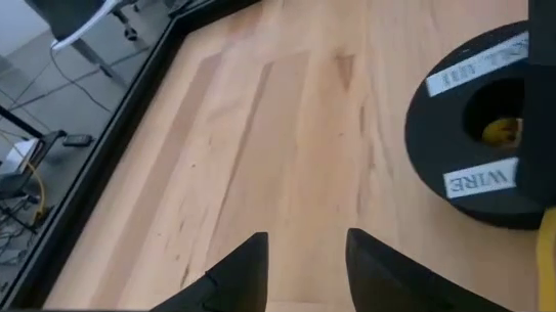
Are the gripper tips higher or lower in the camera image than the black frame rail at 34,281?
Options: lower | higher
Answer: higher
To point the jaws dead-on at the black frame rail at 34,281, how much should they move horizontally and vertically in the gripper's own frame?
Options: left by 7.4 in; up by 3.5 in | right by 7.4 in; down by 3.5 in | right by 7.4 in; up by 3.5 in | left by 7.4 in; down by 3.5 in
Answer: left by 7.4 in; down by 3.5 in
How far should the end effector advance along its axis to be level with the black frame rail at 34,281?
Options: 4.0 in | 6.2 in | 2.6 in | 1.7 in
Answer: 4.0 in
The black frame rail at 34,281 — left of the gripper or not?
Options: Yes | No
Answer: Yes
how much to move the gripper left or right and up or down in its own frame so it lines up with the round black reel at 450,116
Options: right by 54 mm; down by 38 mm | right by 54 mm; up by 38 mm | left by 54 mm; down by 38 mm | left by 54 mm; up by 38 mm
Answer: right by 54 mm; up by 38 mm
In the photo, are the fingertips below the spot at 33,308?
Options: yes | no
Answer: no
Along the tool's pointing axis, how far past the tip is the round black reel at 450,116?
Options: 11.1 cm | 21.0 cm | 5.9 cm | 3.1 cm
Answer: 3.1 cm
